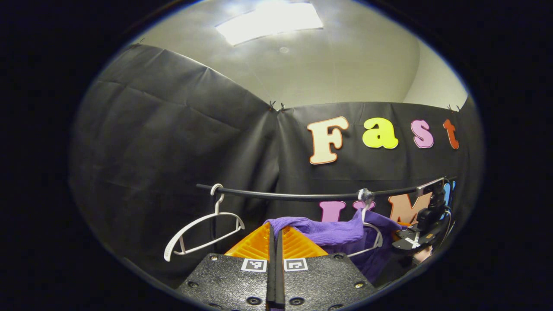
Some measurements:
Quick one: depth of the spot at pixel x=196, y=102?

Maybe 487 millimetres.

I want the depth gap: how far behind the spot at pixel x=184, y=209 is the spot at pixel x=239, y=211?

202 millimetres farther.

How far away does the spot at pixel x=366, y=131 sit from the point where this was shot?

Approximately 669 millimetres.

